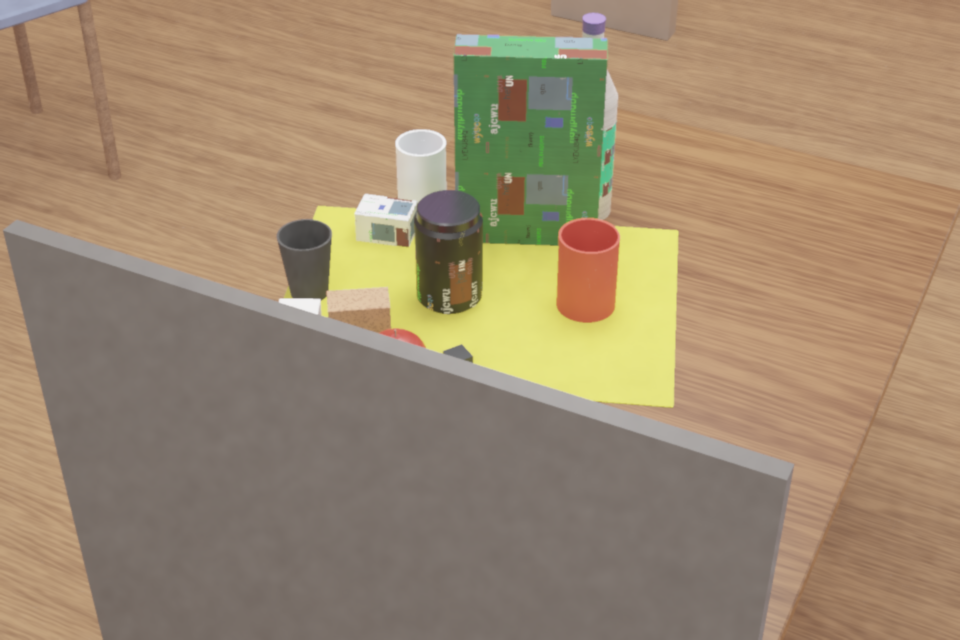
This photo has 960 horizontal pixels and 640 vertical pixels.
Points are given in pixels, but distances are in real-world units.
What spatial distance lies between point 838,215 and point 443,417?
3.383 feet

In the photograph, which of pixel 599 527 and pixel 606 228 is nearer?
pixel 599 527

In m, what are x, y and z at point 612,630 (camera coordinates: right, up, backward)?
(0.119, -0.279, -1.319)

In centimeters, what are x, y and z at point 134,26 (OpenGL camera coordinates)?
(-91.2, 77.4, -386.7)

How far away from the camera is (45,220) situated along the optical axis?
10.351ft

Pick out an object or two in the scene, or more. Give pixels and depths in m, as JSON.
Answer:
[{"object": "mug", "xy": [420, 164], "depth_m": 2.050}]

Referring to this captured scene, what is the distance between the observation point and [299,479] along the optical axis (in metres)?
1.400

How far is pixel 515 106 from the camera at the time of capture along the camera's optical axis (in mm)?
1905

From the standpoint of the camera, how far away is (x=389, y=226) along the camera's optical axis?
2.020 m

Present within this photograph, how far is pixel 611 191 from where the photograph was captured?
6.844 feet

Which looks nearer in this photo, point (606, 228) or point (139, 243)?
point (606, 228)

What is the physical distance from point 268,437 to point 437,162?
765mm

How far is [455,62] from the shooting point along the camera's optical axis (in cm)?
187.0

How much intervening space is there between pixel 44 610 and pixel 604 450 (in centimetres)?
140.3

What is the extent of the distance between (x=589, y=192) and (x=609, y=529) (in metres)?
0.816

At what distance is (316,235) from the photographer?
76.04 inches

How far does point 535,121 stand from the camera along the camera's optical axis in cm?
191.7

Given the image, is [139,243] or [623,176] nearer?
[623,176]
